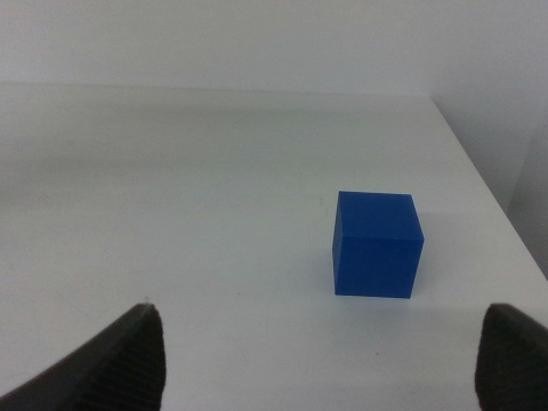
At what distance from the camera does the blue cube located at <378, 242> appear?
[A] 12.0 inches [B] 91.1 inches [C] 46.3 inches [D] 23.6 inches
[A]
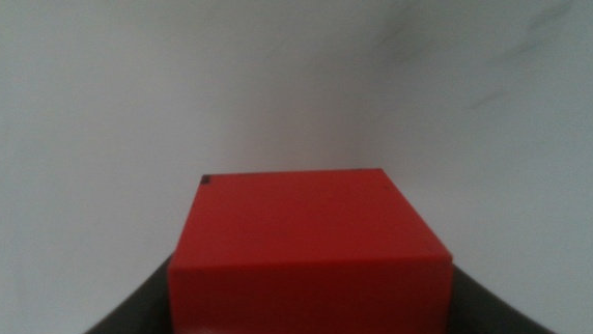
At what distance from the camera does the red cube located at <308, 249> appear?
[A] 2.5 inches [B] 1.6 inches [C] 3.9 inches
[C]
